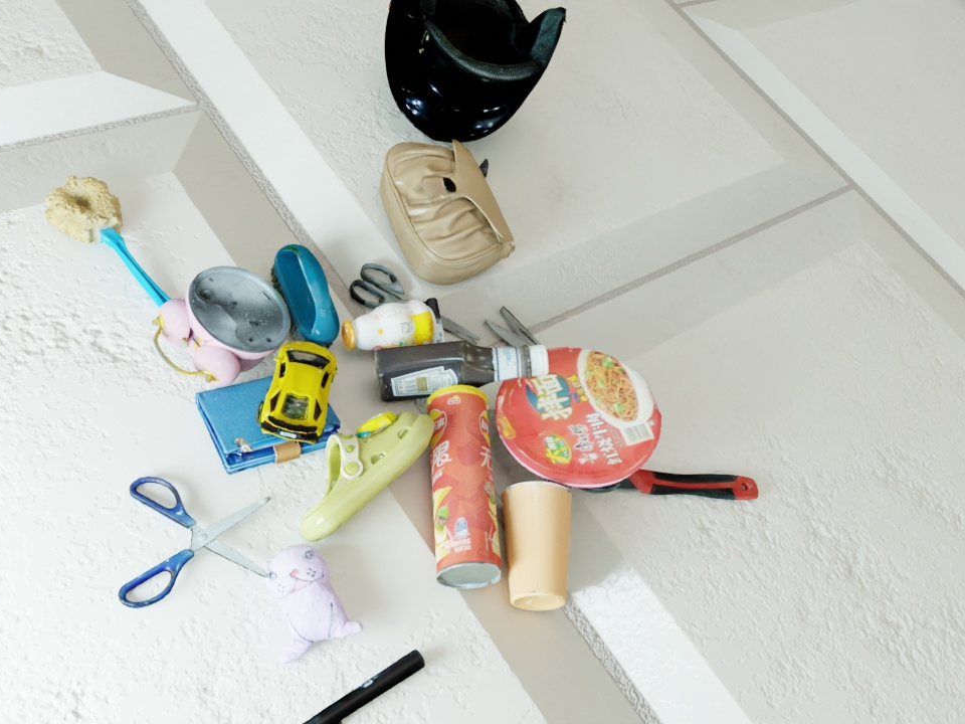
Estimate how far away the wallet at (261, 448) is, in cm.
99.5
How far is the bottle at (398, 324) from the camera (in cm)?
109.6
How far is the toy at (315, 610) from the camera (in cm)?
89.6
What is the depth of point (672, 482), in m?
1.120
